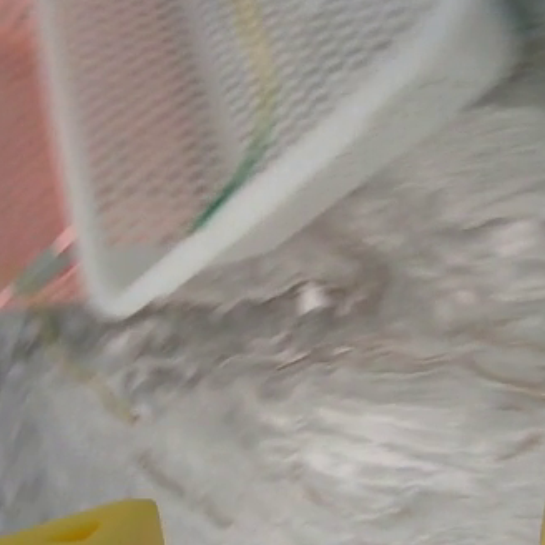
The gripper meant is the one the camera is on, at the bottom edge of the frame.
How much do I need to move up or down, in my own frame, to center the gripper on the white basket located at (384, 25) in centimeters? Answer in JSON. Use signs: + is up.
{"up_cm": 4.8}
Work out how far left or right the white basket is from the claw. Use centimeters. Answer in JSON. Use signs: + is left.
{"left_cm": -2.1}
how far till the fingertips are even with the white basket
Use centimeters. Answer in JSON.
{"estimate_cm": 29.6}
